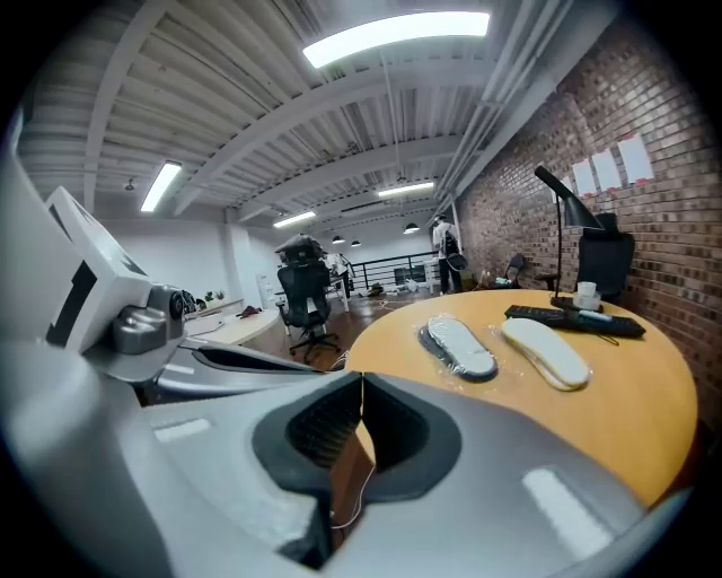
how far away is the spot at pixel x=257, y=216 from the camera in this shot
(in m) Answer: It's 4.13 metres away.
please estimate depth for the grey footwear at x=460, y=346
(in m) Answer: Maybe 0.35 metres.
